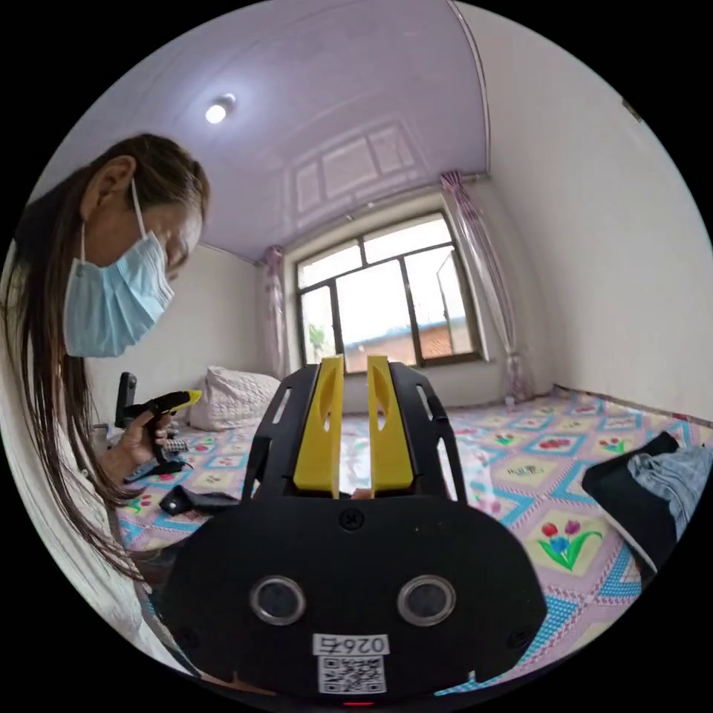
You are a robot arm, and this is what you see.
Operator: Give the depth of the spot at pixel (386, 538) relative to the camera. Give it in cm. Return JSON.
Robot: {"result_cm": 4.1}
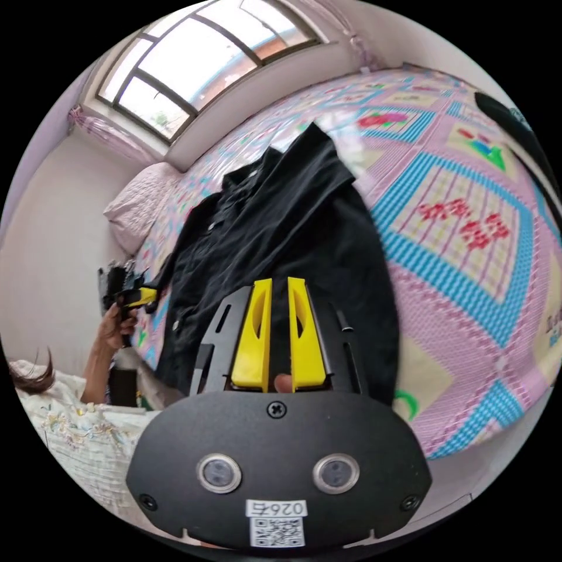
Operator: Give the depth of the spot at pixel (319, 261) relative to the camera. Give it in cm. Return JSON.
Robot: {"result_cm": 21.5}
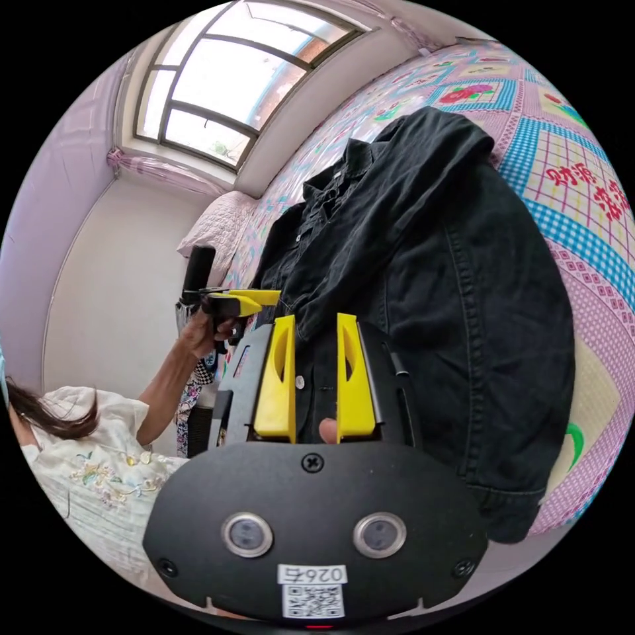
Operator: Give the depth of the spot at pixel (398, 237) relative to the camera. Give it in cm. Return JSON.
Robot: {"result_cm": 20.4}
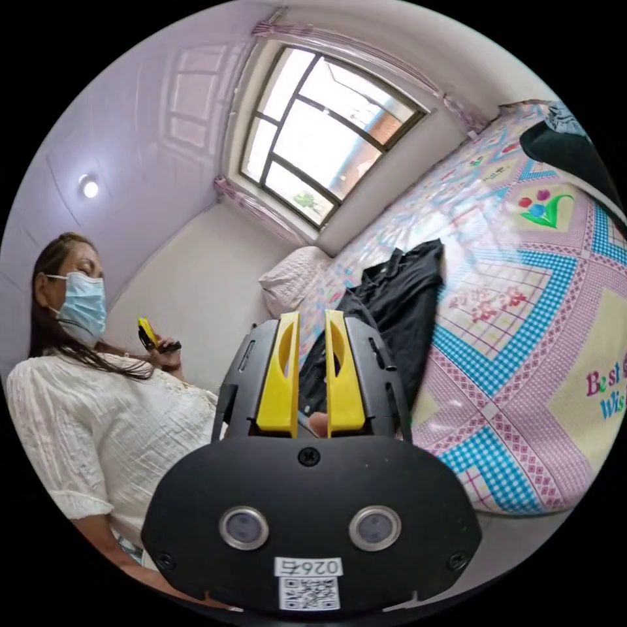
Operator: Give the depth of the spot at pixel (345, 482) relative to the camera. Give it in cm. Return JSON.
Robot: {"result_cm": 3.9}
